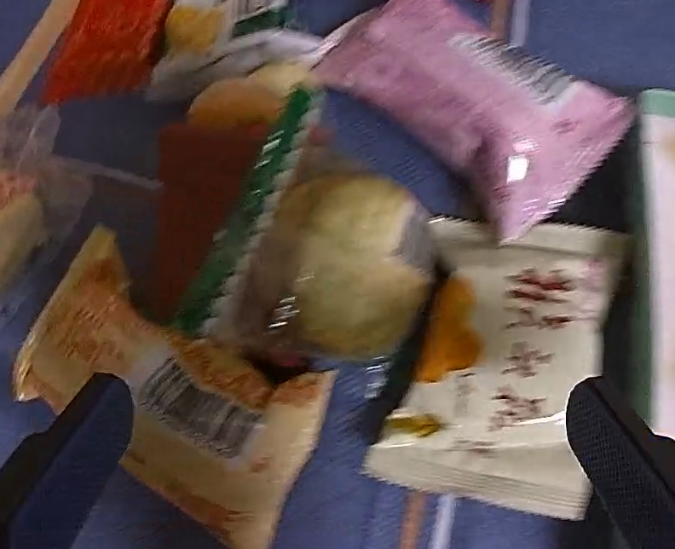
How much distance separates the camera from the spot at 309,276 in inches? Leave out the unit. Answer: 4.9
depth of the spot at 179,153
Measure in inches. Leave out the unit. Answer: 5.7
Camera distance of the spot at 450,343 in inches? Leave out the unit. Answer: 5.7
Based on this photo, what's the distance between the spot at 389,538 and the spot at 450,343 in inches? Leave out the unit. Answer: 2.5
